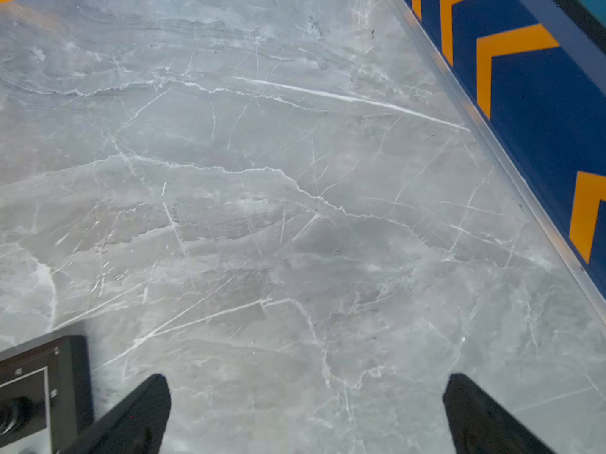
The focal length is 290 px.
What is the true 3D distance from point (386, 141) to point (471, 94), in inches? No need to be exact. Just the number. 6
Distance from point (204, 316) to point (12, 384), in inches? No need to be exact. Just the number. 5
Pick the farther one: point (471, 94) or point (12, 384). point (471, 94)
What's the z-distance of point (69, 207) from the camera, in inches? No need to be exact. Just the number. 9
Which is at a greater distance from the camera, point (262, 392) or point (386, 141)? point (386, 141)
